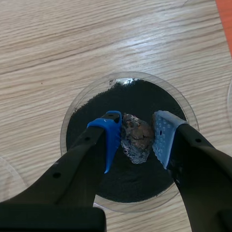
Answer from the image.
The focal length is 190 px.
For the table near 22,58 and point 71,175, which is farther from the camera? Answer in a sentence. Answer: It's the table near 22,58.
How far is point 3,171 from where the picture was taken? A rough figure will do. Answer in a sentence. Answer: The camera is 13 cm from point 3,171.
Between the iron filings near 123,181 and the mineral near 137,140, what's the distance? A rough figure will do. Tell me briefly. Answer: Around 3 cm.
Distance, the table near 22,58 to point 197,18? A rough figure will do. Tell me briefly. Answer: Estimated: 13 cm.
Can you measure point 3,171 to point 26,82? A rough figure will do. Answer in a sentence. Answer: My estimate is 6 cm.
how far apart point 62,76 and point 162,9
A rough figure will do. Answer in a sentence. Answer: That's roughly 9 cm.
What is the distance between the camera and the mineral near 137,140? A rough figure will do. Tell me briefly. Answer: Approximately 14 cm.
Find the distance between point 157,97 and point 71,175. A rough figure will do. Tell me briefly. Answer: Looks like 9 cm.
